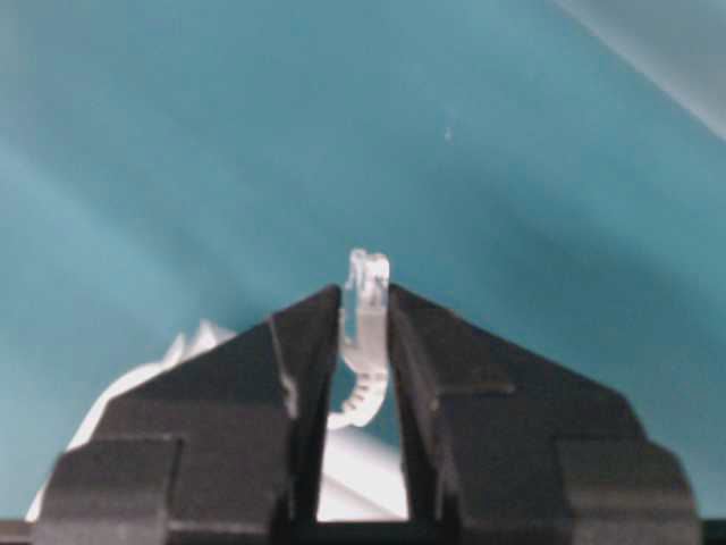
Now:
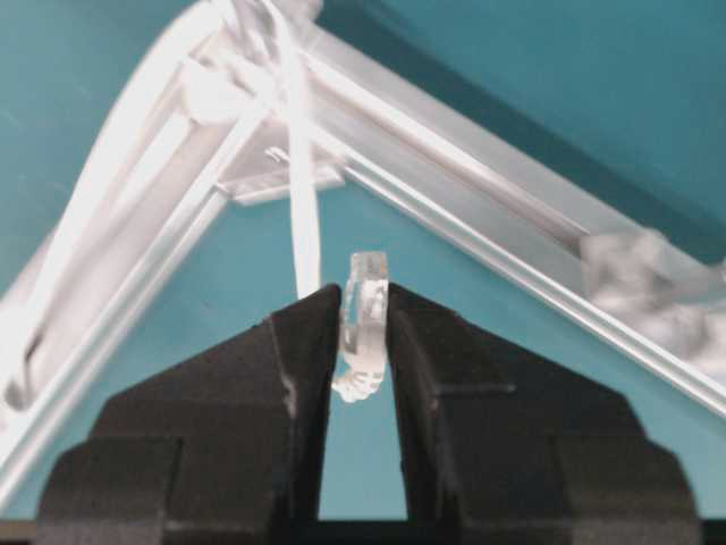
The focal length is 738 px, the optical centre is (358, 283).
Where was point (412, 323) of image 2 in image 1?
on the gripper
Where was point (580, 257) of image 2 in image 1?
out of view
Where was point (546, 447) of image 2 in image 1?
on the gripper
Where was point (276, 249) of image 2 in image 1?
out of view
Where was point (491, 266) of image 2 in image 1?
out of view
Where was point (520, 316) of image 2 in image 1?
out of view
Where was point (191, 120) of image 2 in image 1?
hidden
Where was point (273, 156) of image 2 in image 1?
hidden
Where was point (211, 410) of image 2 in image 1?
on the gripper
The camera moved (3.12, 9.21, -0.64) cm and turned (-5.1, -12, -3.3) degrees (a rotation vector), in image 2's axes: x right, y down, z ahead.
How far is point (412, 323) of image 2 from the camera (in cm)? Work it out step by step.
Match in image 1: it moves with the camera, so can't triangulate
Depth ≈ 12.0 cm
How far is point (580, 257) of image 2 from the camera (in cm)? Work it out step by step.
Match in image 1: out of view, so can't triangulate
Depth ≈ 22.0 cm
